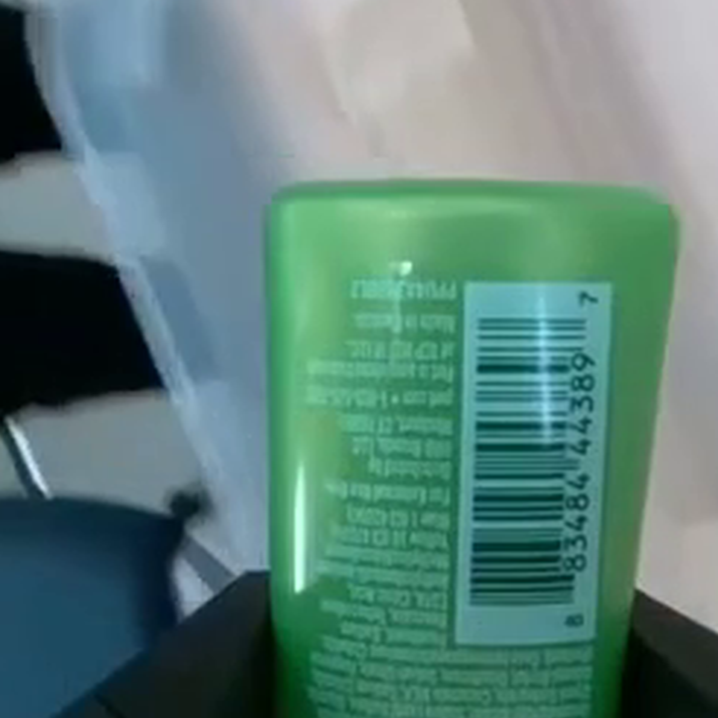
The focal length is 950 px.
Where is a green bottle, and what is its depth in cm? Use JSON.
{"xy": [468, 293], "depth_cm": 7.8}
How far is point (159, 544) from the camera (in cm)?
81.5
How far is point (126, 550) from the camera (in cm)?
82.0
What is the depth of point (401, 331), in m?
0.079
